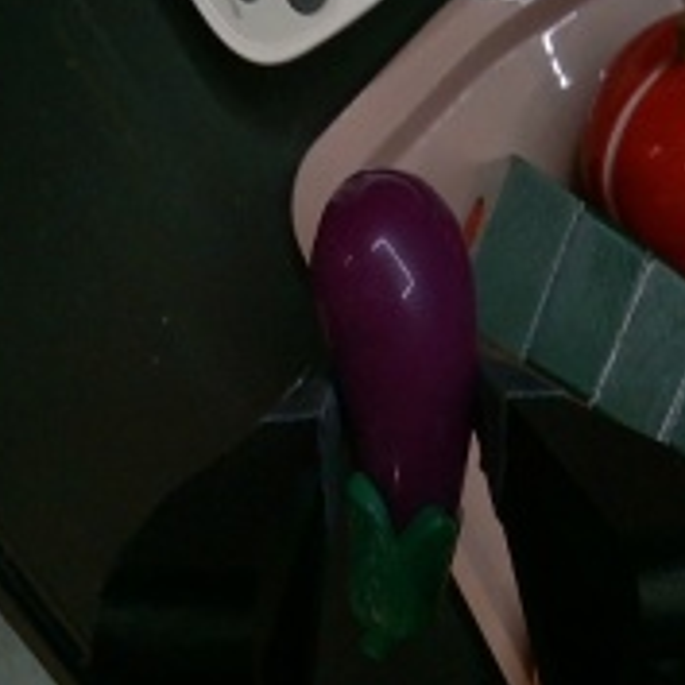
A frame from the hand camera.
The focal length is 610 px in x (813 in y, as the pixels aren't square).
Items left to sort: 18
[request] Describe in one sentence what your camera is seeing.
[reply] A shiny toy eggplant sits between two dark gripper fingers, near a pale pink tray holding a round red object and a green item divided by light lines, all on a dark surface.
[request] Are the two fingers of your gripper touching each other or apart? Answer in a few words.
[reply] They are apart.
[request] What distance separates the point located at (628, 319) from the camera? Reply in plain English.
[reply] It's roughly 172 mm from the lens.
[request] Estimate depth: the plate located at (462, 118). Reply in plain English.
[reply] 200 mm from the camera.
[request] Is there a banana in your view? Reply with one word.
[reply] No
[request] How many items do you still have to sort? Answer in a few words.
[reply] 18 items
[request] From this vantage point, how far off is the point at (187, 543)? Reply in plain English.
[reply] The camera is 80 mm from the point at (187, 543).
